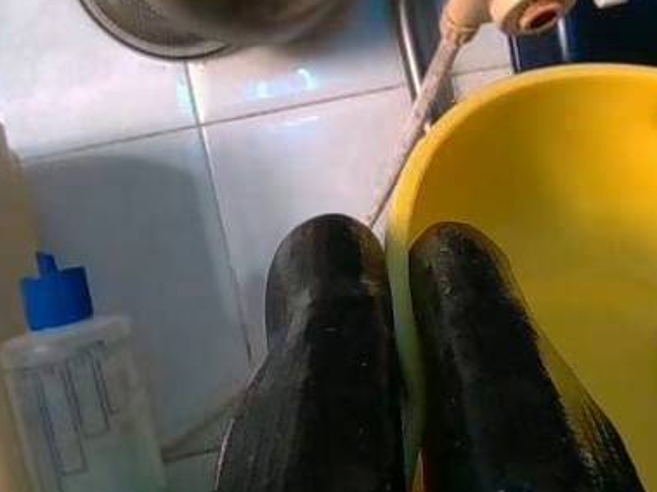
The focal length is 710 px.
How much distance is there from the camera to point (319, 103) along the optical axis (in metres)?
0.525

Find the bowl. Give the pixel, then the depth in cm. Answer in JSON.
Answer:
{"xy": [654, 317], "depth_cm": 16.4}

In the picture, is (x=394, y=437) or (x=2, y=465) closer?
(x=394, y=437)

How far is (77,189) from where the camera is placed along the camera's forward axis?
20.17 inches

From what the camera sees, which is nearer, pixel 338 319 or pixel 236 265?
pixel 338 319

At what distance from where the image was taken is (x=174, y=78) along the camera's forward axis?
1.688 ft

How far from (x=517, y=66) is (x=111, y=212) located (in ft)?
1.073

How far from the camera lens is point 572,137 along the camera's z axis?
0.159 meters

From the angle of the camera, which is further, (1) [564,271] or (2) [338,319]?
(1) [564,271]

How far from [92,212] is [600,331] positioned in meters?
0.428

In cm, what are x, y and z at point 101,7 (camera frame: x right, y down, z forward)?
(-16.0, -16.8, 48.5)

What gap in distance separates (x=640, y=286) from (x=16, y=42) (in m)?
0.479

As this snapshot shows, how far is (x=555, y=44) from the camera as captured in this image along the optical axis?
50.0cm

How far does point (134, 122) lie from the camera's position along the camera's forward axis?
20.22 inches

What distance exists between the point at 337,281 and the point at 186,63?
18.40 inches

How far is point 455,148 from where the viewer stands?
0.137m

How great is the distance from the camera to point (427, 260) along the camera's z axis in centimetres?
9.5

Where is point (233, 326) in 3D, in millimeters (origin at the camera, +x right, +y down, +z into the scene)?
(-71, 60, 527)
